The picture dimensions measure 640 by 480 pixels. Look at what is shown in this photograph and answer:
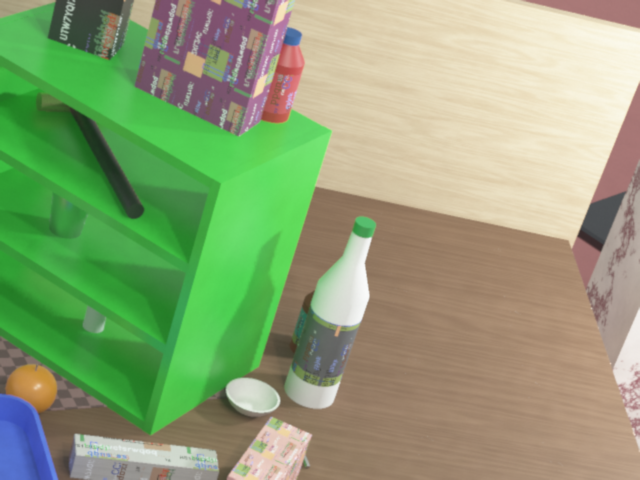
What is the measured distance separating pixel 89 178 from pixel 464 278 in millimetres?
849

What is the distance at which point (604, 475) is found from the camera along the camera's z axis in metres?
2.68

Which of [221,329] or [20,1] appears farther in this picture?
[20,1]

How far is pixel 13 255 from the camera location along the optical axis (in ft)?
8.20

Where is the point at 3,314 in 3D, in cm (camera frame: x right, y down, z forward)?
(-45.6, 10.7, 258.5)

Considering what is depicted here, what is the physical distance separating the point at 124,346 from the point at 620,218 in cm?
122.1

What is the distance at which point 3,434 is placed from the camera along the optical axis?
237.3 centimetres

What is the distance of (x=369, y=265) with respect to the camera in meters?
3.02

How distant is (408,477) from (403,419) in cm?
13.8

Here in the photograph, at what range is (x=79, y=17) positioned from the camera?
96.59 inches

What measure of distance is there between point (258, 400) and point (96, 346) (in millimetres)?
246

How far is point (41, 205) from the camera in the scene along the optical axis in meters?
2.61

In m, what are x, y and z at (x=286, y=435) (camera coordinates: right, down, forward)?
(-0.045, 0.262, 2.399)

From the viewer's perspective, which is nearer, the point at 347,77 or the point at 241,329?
the point at 241,329

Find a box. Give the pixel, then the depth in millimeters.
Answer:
(138, 460), 2345 millimeters

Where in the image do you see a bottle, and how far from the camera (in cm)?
(331, 324), 254.7 cm

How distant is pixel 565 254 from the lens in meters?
3.24

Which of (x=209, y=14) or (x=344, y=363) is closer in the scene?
(x=209, y=14)

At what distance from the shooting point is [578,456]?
270.2 centimetres
